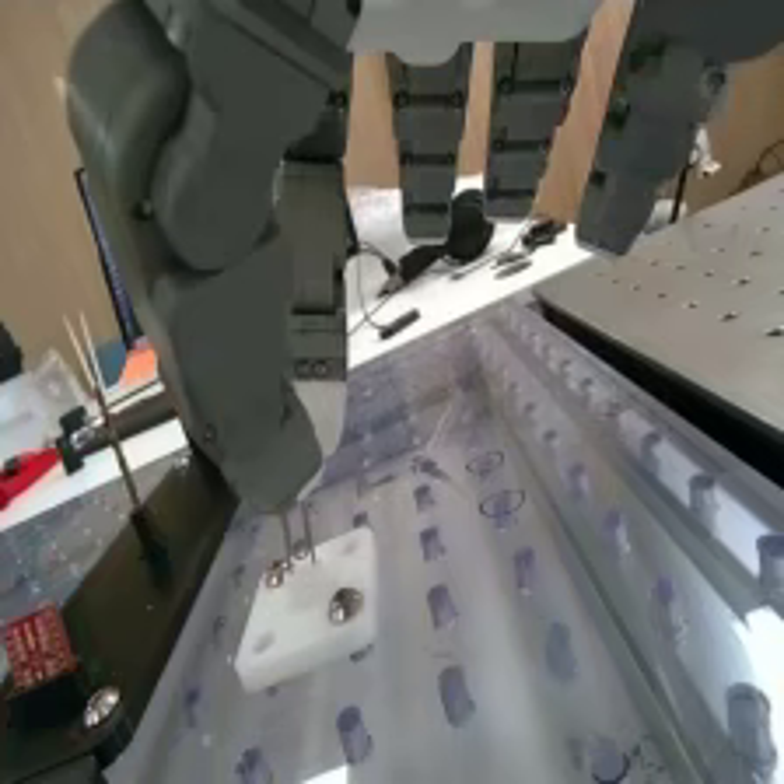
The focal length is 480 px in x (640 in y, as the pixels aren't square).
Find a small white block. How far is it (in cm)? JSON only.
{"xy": [288, 631], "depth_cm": 13.3}
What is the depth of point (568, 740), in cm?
9.0
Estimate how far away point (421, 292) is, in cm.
84.5
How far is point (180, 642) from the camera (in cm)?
16.2
